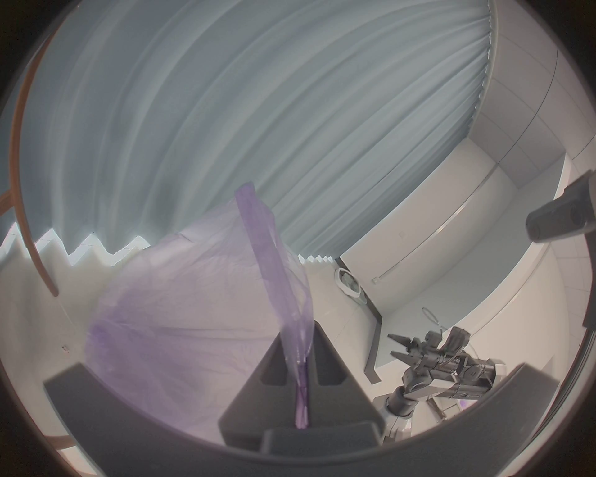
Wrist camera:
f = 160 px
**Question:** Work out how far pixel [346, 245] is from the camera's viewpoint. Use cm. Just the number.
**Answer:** 206

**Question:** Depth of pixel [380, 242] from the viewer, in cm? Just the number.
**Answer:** 205

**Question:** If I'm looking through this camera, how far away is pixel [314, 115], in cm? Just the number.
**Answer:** 45

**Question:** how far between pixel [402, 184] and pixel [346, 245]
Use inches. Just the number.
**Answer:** 40

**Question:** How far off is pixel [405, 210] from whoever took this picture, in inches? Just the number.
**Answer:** 74

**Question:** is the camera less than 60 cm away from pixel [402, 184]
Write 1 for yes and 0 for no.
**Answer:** 0

